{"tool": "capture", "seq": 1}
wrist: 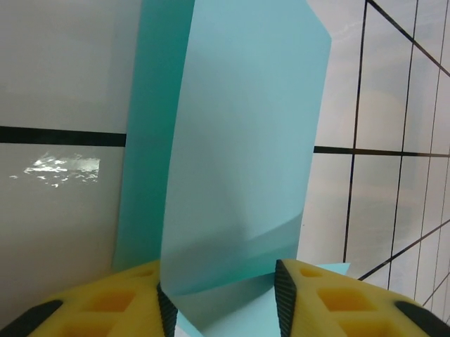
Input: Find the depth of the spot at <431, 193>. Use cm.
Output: 34.0cm
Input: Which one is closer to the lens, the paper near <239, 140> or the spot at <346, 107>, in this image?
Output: The paper near <239, 140>
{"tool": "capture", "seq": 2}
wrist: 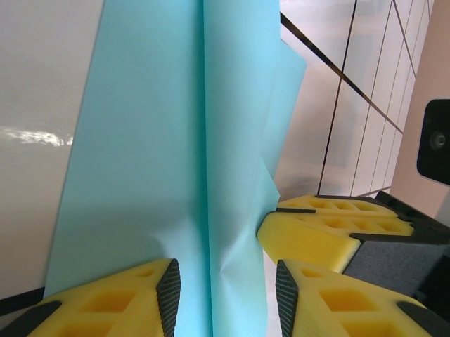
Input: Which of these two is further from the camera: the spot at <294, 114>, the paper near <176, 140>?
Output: The spot at <294, 114>
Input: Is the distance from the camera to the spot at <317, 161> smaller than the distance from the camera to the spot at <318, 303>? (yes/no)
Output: No
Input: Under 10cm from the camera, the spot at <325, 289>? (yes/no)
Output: Yes
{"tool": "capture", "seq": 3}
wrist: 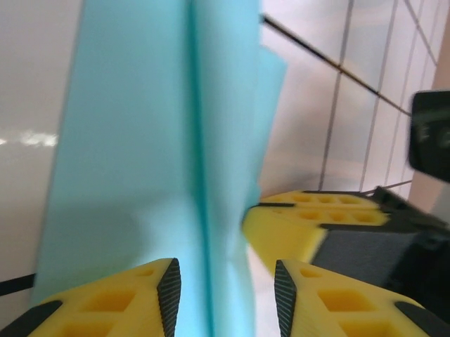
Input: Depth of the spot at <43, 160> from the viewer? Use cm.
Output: 7.3cm
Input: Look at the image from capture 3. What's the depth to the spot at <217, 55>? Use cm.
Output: 10.7cm
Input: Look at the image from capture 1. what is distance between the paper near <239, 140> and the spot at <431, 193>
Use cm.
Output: 35.9cm
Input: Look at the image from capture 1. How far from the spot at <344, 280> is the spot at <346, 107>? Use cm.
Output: 13.1cm
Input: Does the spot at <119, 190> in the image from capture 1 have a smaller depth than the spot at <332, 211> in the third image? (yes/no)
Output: Yes
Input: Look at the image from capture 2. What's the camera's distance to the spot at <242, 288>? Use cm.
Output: 12.5cm
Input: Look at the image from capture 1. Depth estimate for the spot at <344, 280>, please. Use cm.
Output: 7.3cm
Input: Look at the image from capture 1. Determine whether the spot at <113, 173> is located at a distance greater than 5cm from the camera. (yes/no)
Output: Yes
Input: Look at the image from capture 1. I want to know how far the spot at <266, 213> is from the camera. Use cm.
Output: 10.1cm
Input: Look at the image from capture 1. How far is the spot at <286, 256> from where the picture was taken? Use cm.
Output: 11.0cm
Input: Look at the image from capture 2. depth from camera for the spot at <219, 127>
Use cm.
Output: 9.8cm
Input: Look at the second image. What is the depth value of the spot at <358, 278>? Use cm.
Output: 10.7cm
